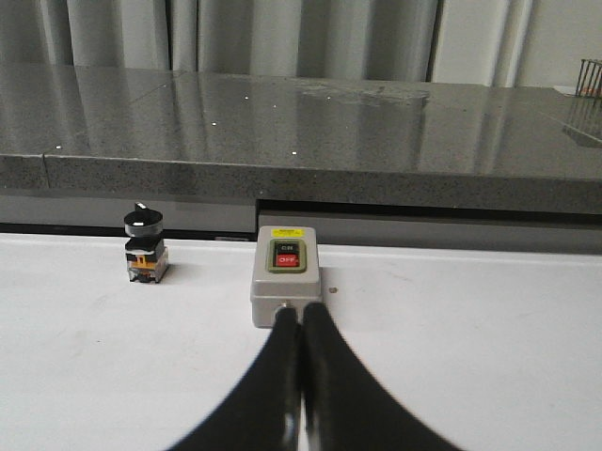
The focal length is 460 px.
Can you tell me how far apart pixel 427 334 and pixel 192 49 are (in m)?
0.875

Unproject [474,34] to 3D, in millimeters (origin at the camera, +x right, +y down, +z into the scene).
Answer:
(392, -401, 1039)

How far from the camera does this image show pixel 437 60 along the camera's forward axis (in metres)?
1.069

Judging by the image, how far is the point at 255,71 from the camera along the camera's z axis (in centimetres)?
112.3

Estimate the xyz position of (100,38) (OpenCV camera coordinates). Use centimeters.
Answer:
(-44.7, -39.9, 105.6)

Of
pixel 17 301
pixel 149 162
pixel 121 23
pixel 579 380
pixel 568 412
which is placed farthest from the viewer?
pixel 121 23

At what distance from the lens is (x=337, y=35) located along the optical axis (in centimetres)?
109.8

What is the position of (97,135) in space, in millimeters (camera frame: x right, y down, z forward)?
(-246, -97, 571)

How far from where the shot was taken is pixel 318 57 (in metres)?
1.119

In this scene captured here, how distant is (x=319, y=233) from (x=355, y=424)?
1.574 ft

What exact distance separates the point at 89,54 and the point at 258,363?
1.149 m

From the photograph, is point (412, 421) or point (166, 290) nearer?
point (412, 421)

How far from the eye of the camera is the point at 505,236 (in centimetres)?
54.1

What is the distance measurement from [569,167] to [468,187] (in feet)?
0.436

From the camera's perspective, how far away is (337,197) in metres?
0.509

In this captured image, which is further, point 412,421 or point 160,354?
point 160,354

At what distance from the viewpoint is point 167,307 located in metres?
0.421

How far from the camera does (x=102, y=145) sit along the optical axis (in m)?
0.539

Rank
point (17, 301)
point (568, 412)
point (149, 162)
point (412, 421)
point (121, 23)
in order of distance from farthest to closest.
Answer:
point (121, 23) > point (149, 162) > point (17, 301) > point (568, 412) > point (412, 421)

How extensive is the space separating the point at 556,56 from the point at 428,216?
2.488 ft

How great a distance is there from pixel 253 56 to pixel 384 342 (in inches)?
34.82

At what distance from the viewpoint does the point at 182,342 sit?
381mm

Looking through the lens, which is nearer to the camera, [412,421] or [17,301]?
[412,421]
